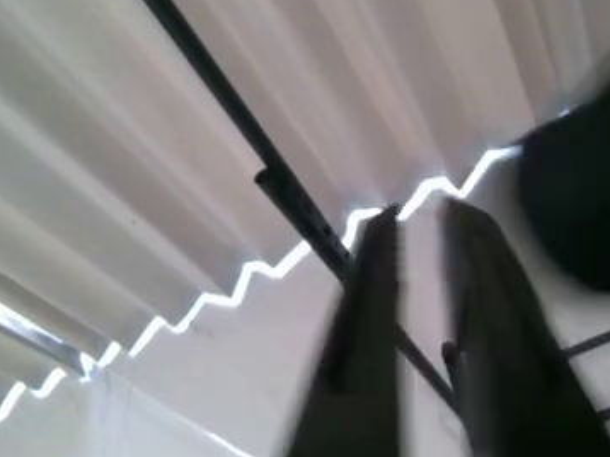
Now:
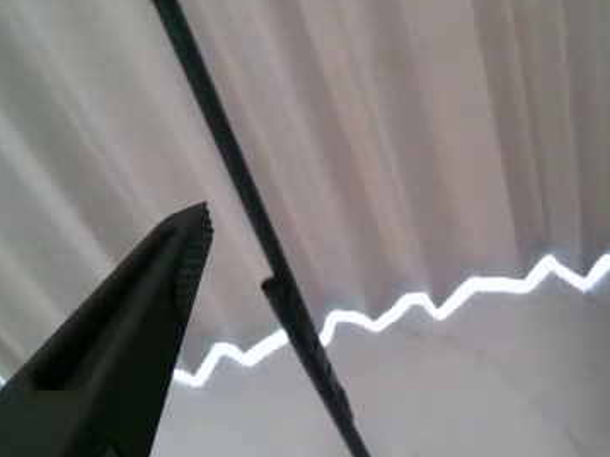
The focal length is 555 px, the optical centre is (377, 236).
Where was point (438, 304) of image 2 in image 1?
[459, 185]
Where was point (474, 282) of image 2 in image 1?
[491, 154]
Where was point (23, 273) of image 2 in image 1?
[39, 230]
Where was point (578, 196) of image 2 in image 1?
[588, 40]
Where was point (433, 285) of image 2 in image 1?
[450, 166]
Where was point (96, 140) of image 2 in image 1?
[69, 78]
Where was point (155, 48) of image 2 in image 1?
out of view
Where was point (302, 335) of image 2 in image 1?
[310, 223]
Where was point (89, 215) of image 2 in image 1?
[86, 159]
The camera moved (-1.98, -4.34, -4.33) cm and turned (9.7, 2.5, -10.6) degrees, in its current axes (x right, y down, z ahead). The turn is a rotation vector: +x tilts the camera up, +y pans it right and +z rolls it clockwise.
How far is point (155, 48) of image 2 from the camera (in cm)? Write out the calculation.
In image 1: out of view, so can't triangulate
Depth by eye ≈ 110.6 cm
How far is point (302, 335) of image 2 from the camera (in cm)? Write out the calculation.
In image 1: (310, 223)
Lens distortion: small
Corrected for the turn = (310, 223) rotated by (-9.7, -2.5, 10.6) degrees = (280, 303)
Shift in y = 303 − 335 = -32 px
Pixels from centre = 303 − 236 = 67 px
Depth = (focal length × move down − pixels from centre × move ahead) / shift = (555 × (-4.34) − 67 × (-4.33)) / (-32) = (-2408.7 − (-290.11)) / (-32) = -2118.59 / (-32) = 66.2 cm
